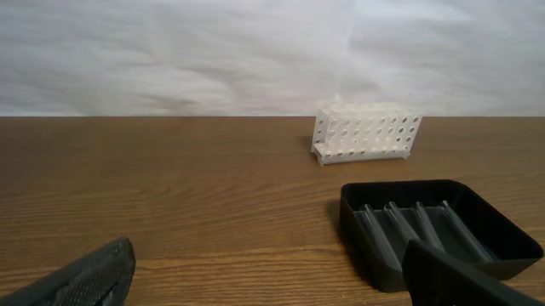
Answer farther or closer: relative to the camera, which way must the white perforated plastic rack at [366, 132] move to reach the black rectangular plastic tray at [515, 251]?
Closer.

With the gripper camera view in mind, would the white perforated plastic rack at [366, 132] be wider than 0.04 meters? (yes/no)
Yes.

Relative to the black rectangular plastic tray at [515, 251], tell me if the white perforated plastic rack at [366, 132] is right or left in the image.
Left.

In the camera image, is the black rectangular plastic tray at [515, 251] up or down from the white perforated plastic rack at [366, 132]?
Down.

